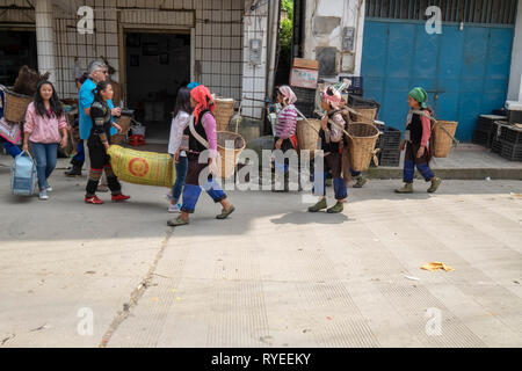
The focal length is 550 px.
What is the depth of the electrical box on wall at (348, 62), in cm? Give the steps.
Edge pixels: (348, 52), (347, 72)
Physical size: about 37.3 cm
Size in the image = sqrt((348 - 347)^2 + (72 - 52)^2) = 20 px
Distance from the camera = focal length * physical size / size in the image = 550 * 37.3 / 20 = 1025.8 cm
